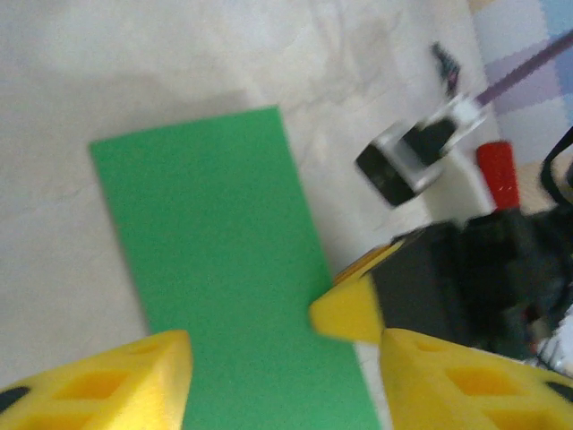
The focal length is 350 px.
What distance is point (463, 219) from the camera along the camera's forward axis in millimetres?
199

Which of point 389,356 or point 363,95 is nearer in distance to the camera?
point 389,356

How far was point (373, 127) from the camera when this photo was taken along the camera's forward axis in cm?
30.6

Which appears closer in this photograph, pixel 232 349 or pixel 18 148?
pixel 18 148

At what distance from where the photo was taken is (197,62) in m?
0.196

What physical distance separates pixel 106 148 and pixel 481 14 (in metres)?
0.641

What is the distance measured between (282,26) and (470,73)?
14.75 inches

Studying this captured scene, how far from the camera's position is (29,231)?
134mm

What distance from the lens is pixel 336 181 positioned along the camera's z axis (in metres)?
0.261

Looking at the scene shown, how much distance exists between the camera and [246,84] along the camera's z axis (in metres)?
0.217

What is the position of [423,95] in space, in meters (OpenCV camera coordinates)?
(0.157, -0.133, 0.384)

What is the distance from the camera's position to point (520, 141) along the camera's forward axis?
564 mm

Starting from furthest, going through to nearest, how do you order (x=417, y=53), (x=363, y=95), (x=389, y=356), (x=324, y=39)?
1. (x=417, y=53)
2. (x=363, y=95)
3. (x=324, y=39)
4. (x=389, y=356)

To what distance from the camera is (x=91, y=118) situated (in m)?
0.155

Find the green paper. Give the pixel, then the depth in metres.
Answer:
[225,252], 0.167 metres

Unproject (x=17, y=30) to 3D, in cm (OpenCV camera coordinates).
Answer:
(-10.7, -7.5, 14.1)

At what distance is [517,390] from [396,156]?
154 mm

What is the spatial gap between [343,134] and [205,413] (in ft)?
0.690
